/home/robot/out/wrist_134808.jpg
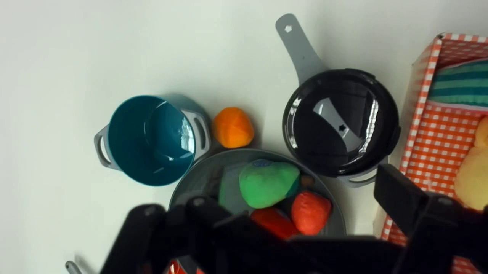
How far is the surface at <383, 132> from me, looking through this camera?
roughly 0.286 m
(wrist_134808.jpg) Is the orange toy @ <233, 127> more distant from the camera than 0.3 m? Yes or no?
yes
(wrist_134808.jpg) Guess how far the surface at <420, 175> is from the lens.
roughly 0.360 m
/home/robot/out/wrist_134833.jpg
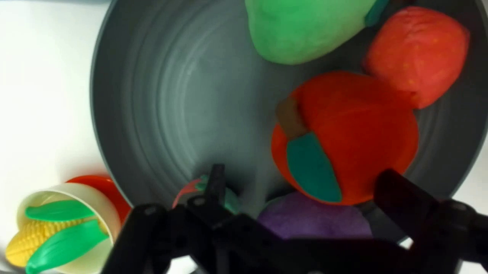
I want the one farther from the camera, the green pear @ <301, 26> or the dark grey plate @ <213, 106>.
the dark grey plate
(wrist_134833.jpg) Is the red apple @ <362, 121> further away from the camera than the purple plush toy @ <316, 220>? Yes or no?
no
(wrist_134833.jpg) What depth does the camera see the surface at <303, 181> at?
roughly 0.152 m
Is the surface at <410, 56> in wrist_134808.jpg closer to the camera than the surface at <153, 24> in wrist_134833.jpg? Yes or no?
no
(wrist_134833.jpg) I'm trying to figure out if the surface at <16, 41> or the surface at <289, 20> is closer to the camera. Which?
the surface at <289, 20>
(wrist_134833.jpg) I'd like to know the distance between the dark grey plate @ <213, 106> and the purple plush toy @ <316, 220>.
roughly 0.108 m
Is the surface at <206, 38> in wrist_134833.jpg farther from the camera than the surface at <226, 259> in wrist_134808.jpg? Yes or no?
yes
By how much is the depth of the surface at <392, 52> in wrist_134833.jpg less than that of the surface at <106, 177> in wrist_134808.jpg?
0.307 m
